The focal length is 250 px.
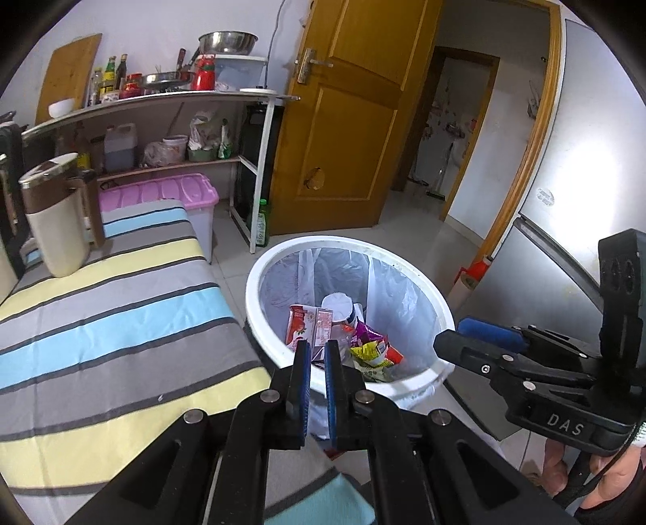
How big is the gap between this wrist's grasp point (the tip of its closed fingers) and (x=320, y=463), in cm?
8.8

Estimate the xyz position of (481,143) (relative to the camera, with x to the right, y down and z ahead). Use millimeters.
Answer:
(1517, -1303, 1693)

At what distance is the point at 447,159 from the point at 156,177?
3.640 meters

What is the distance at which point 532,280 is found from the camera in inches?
18.82

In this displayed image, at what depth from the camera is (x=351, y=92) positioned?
3.086 feet

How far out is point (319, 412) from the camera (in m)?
0.206

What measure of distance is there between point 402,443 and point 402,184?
3103mm

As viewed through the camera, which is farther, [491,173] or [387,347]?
[491,173]

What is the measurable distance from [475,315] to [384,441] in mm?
771

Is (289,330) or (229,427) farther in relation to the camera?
(289,330)

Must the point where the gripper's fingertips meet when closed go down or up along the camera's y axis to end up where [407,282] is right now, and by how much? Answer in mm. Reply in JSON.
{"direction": "up", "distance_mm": 35}

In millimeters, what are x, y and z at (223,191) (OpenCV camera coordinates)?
(-556, -521, 1286)

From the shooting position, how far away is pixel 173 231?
0.976 ft

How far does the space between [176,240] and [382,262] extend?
29.3 cm

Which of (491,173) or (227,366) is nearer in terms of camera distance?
(227,366)

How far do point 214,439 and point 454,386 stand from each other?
948mm

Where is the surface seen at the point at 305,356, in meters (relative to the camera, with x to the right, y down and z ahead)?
(-0.007, 0.032, 0.105)

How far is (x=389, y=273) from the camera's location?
1.185ft

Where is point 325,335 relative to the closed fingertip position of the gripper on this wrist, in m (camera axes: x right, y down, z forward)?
(0.007, 0.037, 0.198)

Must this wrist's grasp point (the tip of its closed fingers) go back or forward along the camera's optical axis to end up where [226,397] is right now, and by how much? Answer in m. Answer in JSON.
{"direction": "forward", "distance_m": 0.028}

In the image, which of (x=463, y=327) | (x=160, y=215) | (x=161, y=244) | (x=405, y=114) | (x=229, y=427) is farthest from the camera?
(x=405, y=114)

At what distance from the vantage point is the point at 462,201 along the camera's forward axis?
82.98 inches

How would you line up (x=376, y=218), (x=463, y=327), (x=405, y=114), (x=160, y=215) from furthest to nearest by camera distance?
(x=376, y=218) → (x=405, y=114) → (x=160, y=215) → (x=463, y=327)

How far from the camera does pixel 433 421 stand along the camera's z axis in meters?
0.062

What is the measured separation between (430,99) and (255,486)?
10.889 feet

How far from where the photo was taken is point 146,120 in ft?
2.525

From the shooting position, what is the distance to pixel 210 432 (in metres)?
0.062
